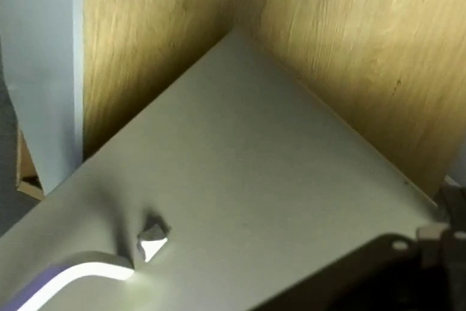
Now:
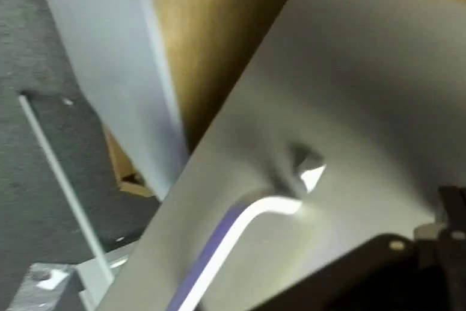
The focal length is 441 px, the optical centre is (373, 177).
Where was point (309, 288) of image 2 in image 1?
on the gripper
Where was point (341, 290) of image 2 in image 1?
on the gripper
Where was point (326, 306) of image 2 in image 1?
on the gripper
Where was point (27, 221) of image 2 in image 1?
out of view
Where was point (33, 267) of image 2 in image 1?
out of view
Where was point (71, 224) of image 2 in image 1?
out of view
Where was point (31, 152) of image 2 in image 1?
out of view
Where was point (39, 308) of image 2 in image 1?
out of view
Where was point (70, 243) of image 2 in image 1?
out of view
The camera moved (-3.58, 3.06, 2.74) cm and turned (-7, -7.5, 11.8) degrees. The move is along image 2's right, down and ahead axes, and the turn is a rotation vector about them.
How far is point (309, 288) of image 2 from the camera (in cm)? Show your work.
Same point in image 1: it moves with the camera, so can't triangulate
Depth by eye ≈ 9.9 cm
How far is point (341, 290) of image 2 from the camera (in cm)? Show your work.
Same point in image 1: it moves with the camera, so can't triangulate
Depth by eye ≈ 9.9 cm
